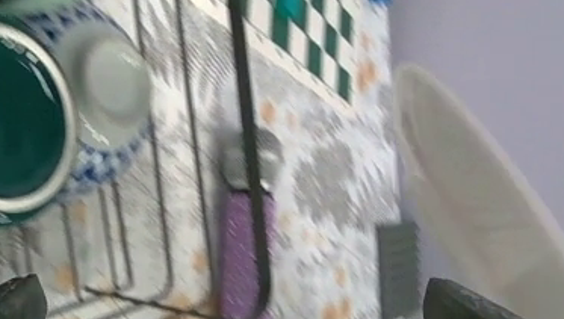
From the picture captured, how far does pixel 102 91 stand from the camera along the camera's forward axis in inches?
12.72

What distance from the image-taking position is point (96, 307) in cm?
40.8

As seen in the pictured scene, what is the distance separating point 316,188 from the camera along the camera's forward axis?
27.40 inches

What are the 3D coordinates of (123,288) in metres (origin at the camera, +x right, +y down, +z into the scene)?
(-0.108, 0.088, 0.432)

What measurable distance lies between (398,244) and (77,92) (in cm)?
63.5

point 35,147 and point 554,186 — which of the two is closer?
point 35,147

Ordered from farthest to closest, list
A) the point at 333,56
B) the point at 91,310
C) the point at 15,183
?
1. the point at 333,56
2. the point at 91,310
3. the point at 15,183

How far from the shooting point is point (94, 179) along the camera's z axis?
0.34 meters

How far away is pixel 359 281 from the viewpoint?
773mm

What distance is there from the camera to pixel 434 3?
36.57 inches

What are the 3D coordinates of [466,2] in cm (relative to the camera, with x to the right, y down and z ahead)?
(24.6, -21.0, 90.8)

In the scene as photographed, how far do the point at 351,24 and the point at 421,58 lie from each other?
0.17 m

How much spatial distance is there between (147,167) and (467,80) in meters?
0.57

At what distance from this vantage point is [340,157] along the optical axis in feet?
2.47

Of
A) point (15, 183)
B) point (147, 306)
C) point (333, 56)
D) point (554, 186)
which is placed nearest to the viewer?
point (15, 183)

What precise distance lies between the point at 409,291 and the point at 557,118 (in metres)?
0.29

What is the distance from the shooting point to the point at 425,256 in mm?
934

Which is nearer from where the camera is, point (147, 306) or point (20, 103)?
point (20, 103)

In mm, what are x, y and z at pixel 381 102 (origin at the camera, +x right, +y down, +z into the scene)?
(130, -74, 880)

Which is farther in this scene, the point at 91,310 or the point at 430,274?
the point at 430,274

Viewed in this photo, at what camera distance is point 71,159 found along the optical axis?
261 mm

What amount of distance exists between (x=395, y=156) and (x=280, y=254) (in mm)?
345

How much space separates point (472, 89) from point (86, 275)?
64.7 cm
